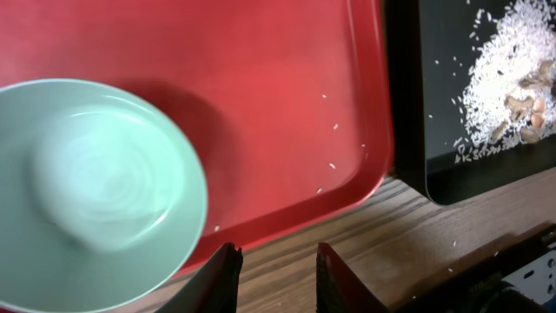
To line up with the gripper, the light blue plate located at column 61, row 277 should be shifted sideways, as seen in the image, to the right.
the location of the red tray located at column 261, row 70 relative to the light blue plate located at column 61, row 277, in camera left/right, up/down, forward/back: 11.5cm to the right, 12.9cm up and 3.3cm forward
